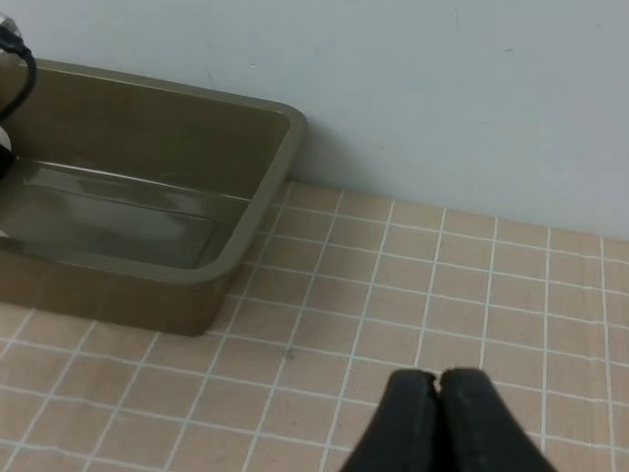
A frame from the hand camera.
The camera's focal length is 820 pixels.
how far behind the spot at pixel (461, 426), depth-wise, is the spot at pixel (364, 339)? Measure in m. 0.537
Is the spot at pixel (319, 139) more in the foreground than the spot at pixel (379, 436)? no
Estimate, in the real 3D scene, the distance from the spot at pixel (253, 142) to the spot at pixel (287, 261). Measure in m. 0.109
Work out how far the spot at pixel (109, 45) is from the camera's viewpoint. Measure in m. 0.746
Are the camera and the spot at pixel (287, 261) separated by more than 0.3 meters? yes
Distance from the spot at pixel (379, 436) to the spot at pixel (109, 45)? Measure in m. 0.703
